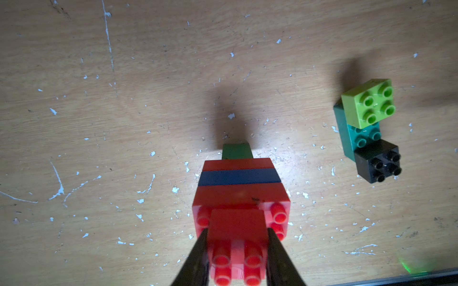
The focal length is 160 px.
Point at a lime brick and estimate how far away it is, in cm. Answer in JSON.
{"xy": [368, 103], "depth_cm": 14.2}
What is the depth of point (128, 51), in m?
0.153
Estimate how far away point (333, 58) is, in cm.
16.3
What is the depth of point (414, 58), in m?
0.166
